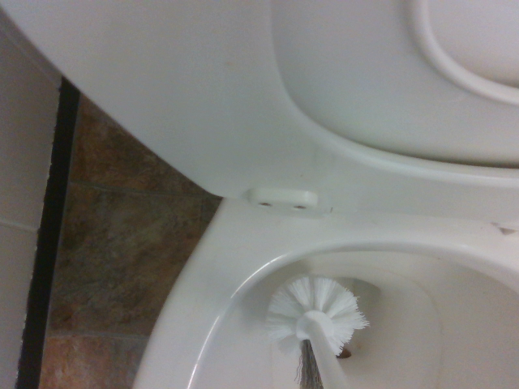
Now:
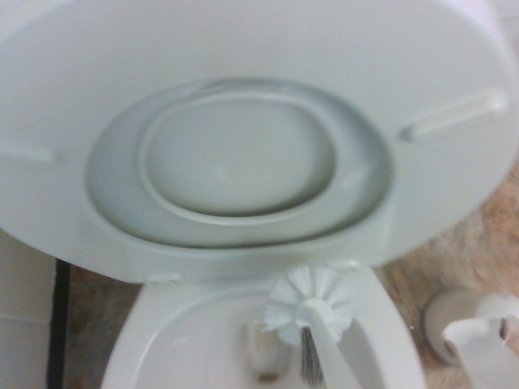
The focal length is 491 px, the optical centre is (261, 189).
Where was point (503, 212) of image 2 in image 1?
out of view
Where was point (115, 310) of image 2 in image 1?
[124, 227]
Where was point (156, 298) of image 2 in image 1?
[237, 234]
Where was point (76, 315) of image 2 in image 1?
[72, 226]
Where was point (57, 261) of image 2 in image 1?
[54, 150]
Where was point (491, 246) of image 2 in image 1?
out of view
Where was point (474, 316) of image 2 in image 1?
out of view
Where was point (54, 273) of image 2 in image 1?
[50, 166]
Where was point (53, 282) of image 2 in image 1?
[47, 178]
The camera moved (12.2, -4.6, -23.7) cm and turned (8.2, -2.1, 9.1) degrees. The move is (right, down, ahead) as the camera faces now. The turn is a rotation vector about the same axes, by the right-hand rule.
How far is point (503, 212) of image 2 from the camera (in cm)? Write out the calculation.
Match in image 1: out of view, so can't triangulate
Depth ≈ 92.0 cm
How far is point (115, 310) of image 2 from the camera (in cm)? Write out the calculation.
Match in image 1: (124, 227)
Lens distortion: small
With the camera's turn undone = (124, 227) rotated by (-8.2, 2.1, -9.1) degrees = (153, 318)
Parallax in x = 153 − 115 = 38 px
Pixels from centre = 153 − 261 = -108 px
Depth = (focal length × move right − pixels from centre × move ahead) ÷ parallax = (491 × 12.2 − (-108) × (-23.7)) ÷ 38 = (5990.2 − 2559.6) ÷ 38 = 3430.6 ÷ 38 = 90.3 cm
